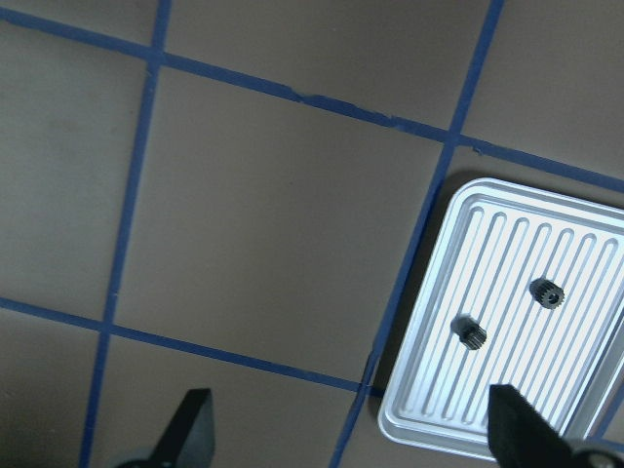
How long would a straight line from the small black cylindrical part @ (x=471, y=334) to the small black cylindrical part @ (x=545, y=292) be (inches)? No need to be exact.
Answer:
The 3D distance between the small black cylindrical part @ (x=471, y=334) and the small black cylindrical part @ (x=545, y=292) comes to 3 inches.
